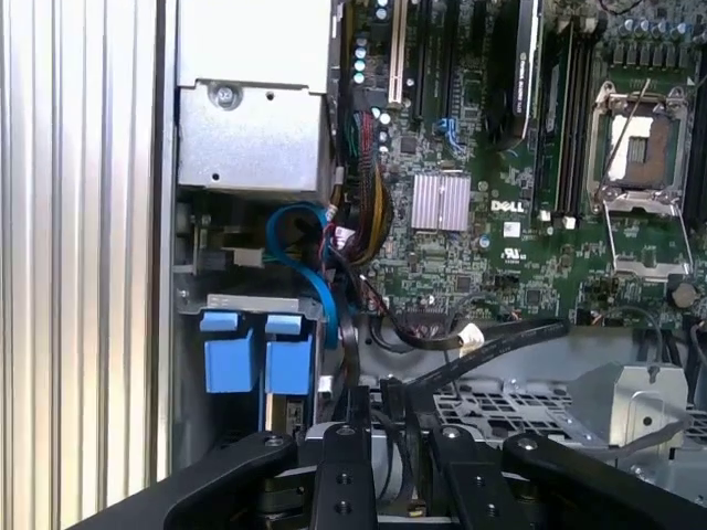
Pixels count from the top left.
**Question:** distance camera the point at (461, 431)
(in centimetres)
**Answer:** approximately 11.8 cm

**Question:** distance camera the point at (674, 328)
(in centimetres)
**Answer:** approximately 35.5 cm

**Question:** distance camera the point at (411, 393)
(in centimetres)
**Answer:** approximately 15.2 cm

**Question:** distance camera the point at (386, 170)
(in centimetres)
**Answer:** approximately 33.7 cm

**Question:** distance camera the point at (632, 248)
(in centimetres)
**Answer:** approximately 34.9 cm

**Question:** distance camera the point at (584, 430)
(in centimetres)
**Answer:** approximately 29.8 cm

